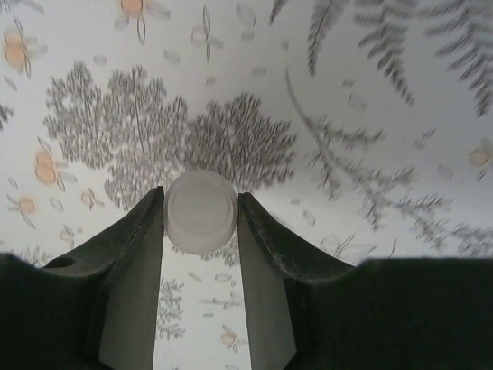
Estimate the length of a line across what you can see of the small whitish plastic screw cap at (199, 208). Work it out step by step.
Real size ≈ 3.6 cm
Opposite edges: (199, 170), (199, 254)
Size in the image = 254 − 170 = 84 px
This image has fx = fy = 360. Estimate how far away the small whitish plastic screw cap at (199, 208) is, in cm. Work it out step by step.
Distance = focal length × real size ÷ size in the image = 360 × 3.6 ÷ 84 = 15.4 cm
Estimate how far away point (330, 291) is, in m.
0.04
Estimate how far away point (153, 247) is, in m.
0.11
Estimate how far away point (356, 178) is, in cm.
16.3
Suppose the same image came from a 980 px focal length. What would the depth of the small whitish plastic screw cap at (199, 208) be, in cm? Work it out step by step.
Distance = focal length × real size ÷ size in the image = 980 × 3.6 ÷ 84 = 42.0 cm
